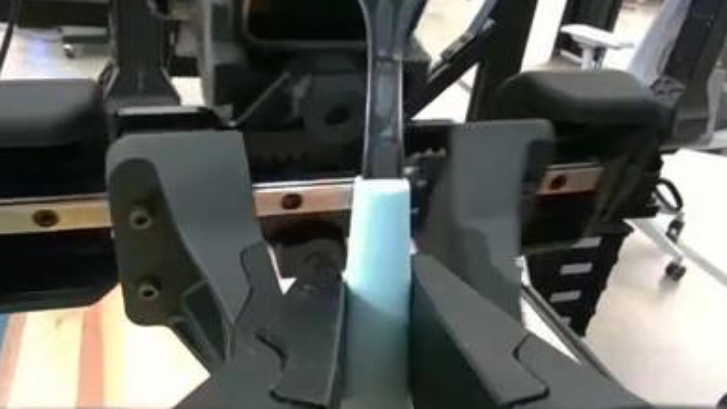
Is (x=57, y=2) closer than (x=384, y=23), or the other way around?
(x=384, y=23)

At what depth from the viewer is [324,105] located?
156mm

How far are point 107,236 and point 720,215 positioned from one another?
3209mm

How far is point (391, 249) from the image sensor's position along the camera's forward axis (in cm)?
9.3

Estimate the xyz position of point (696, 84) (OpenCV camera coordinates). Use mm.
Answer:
(380, -138, 716)

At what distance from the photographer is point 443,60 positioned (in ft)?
2.007

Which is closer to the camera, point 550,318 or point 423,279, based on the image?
point 423,279

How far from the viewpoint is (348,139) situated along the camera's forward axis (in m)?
0.162

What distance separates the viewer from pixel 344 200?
162 millimetres

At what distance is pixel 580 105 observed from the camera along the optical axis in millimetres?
161

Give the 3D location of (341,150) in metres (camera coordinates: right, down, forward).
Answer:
(-0.006, -0.015, 0.163)

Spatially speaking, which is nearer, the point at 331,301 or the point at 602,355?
the point at 331,301

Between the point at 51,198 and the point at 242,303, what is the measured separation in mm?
57

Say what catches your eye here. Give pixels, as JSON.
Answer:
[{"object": "spoon", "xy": [372, 56]}]

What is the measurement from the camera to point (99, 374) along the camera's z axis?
1.458 feet

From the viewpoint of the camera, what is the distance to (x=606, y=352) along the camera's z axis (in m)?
1.937

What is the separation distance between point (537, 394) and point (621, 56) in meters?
2.430

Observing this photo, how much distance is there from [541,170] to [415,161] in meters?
0.031
